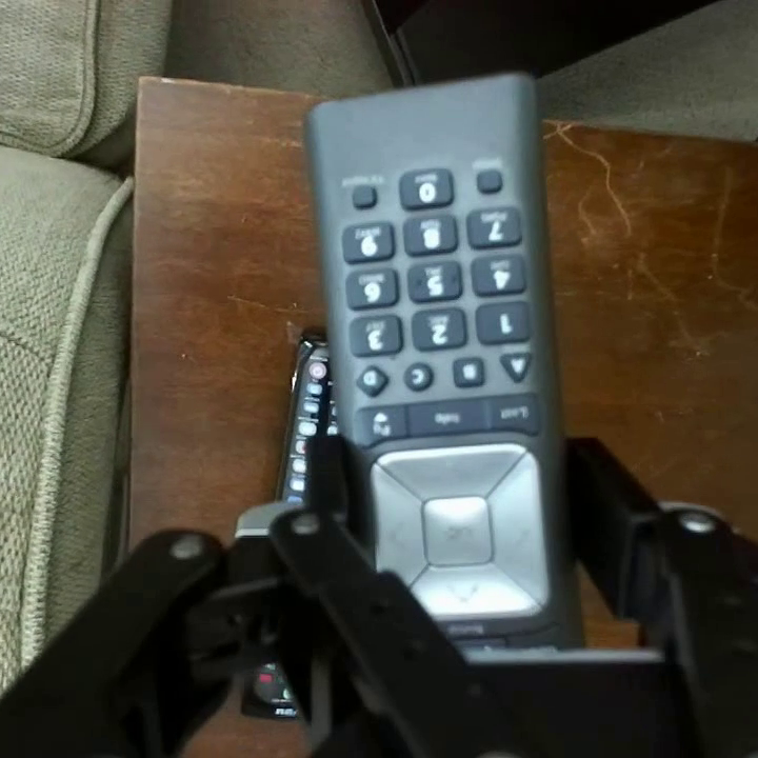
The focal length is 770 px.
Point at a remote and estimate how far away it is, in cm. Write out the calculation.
Location: (438, 264)
Edge pixels: (337, 377), (555, 359)
Span in the image = √((555 − 337)² + (377 − 359)²) = 219 px
Real span ≈ 4.5 cm
Distance from the camera = focal length × real span ÷ span in the image = 770 × 4.5 ÷ 219 = 15.8 cm
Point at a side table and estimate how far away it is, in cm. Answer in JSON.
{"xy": [227, 212], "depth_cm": 38.6}
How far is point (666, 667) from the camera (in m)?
0.094
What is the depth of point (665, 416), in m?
0.452
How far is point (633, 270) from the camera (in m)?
0.432
